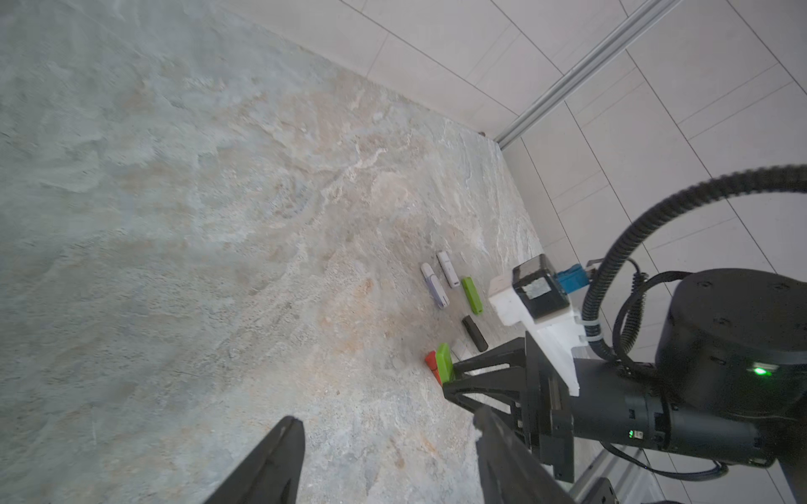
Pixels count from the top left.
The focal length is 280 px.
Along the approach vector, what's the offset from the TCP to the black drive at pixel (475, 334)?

About 256mm along the axis.

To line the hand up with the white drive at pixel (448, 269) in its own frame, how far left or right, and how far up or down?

You'd move 86mm right and 113mm down.

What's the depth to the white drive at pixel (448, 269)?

Roughly 428mm from the viewpoint.

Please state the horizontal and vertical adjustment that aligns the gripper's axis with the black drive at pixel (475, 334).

You'd move 120mm right and 180mm down.

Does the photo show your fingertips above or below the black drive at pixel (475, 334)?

The fingertips appear below the black drive at pixel (475, 334) in the photo.

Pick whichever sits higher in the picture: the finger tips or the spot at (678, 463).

The finger tips are higher in the picture.

